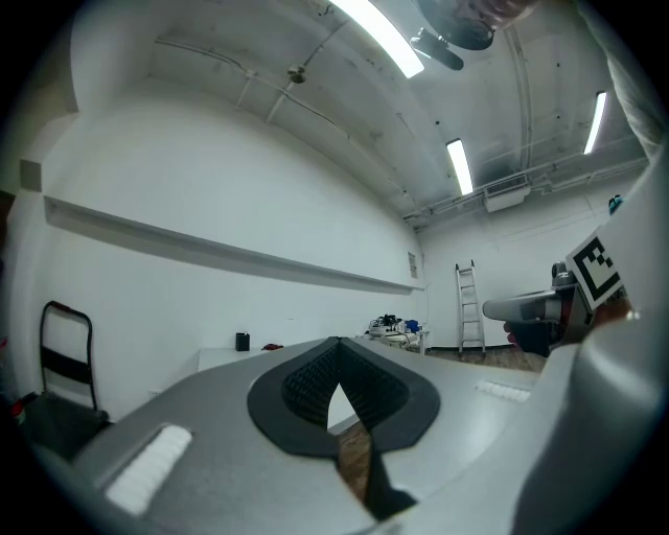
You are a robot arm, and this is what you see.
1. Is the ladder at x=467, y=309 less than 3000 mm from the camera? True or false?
false
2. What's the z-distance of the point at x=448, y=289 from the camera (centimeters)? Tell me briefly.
Along the camera's viewing axis, the point at x=448, y=289 is 742.9 cm out.
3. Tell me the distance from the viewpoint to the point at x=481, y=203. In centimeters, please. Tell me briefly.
The range from the camera to the point at x=481, y=203 is 650.5 cm.
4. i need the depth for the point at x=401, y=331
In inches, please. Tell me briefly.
The distance between the lens and the point at x=401, y=331 is 154.9 in.
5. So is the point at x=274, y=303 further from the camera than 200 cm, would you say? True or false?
true
